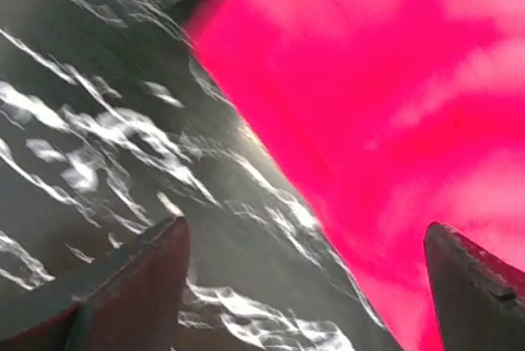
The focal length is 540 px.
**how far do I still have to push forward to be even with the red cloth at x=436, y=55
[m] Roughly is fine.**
about 0.10 m

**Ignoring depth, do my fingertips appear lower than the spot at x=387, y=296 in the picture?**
no

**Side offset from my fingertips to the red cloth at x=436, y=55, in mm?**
right by 52 mm

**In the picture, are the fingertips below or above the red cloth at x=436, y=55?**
below

